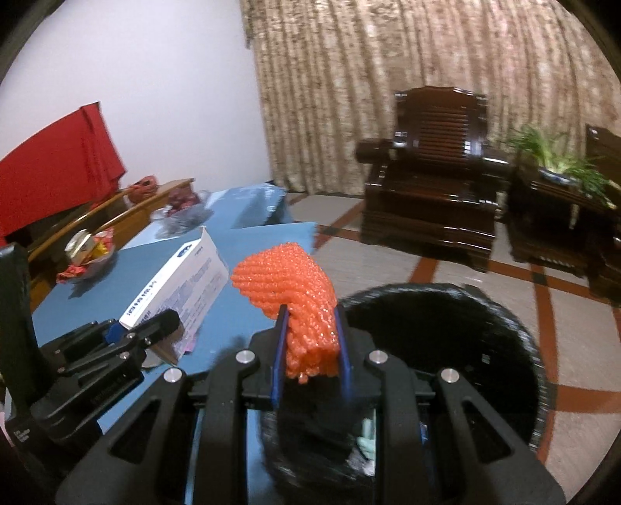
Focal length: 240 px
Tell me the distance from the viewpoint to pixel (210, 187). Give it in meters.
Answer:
2.093 meters, roughly.
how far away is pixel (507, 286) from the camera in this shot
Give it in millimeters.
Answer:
It's 895 millimeters away.
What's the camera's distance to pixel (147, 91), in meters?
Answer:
Approximately 1.264 meters.
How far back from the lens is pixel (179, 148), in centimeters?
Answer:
Looks like 171.5 centimeters.
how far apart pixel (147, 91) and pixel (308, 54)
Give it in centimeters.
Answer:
roughly 151.4 centimeters
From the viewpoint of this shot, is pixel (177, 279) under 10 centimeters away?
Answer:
No.
